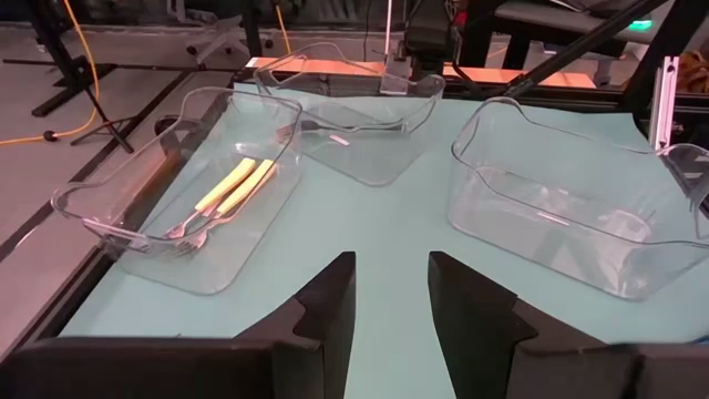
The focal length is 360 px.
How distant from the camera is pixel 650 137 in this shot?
573mm

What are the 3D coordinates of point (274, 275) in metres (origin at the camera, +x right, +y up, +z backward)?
(-0.094, -0.081, -0.403)

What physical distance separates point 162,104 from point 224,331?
2.406m

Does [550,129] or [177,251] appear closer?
[177,251]

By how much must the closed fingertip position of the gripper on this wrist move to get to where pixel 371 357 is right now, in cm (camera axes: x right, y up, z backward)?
(0.3, -12.7, -22.9)

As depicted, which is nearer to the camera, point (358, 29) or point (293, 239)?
point (293, 239)

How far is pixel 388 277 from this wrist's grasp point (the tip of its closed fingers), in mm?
300

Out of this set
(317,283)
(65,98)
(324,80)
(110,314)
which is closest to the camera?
(317,283)

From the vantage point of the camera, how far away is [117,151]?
1.981m

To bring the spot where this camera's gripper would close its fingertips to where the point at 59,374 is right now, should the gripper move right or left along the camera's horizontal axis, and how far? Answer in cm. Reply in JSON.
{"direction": "left", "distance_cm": 4.0}

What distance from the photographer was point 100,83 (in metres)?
2.530

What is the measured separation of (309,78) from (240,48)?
2411mm

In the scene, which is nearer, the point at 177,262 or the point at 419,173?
the point at 177,262

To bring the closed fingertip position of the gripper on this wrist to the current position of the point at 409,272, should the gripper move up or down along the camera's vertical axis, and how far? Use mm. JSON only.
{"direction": "down", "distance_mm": 59}

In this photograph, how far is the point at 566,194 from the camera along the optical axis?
493mm

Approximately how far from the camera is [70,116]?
2225 millimetres

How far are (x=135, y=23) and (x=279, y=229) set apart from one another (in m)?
3.847

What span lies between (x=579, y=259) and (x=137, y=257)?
0.495 meters

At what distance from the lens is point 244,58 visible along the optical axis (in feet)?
9.221

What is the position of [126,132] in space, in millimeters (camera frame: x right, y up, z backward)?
(-1372, 419, -2111)

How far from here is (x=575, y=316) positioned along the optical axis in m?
0.366

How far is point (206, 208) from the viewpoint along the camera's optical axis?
18.42 inches

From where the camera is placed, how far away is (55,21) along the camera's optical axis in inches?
92.40

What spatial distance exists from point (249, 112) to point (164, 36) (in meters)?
3.270

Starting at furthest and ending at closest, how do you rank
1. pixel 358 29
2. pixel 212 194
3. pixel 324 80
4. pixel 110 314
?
pixel 358 29, pixel 324 80, pixel 212 194, pixel 110 314

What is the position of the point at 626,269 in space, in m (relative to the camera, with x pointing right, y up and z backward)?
(0.273, -0.068, -0.360)

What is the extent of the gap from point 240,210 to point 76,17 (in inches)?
162.99
